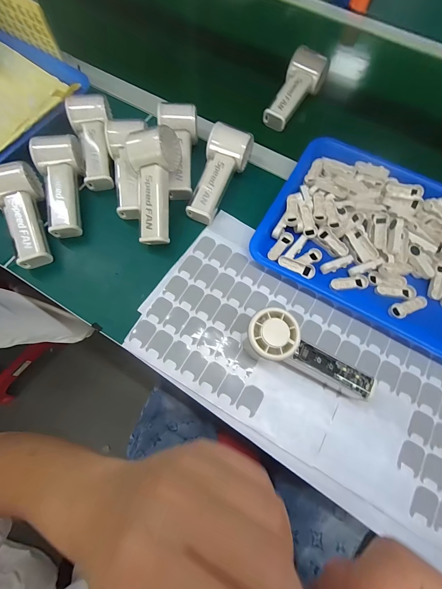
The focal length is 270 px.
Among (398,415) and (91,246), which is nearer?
(398,415)

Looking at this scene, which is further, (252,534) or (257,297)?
(257,297)

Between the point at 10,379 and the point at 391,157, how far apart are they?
1.33 m

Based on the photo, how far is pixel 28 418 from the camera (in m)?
1.04

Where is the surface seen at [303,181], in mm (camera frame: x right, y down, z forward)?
(128, -174, 418)

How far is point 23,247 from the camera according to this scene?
1.184 ft

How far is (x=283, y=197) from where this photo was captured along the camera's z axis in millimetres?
396

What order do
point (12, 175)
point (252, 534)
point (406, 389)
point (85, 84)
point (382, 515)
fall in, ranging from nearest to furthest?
point (252, 534)
point (382, 515)
point (406, 389)
point (12, 175)
point (85, 84)

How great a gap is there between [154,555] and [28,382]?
1.20 meters

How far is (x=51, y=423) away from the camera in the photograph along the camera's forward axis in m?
1.07

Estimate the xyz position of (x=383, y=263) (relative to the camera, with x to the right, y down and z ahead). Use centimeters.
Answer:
(22.0, -4.2, 36.7)

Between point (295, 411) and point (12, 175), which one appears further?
point (12, 175)

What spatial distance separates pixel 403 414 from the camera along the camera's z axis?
1.056ft

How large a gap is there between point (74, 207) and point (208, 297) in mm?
240

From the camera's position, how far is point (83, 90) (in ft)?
1.47

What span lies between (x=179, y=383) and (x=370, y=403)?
23.0 cm

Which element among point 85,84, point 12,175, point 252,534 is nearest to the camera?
point 252,534

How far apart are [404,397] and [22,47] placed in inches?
33.23

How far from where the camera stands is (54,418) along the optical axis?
1.07 metres

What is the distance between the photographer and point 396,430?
316mm

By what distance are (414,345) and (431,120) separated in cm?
54.7

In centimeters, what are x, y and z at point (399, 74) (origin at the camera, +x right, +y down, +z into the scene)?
(38.1, -46.8, 57.7)

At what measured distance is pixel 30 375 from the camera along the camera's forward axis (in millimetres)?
1026
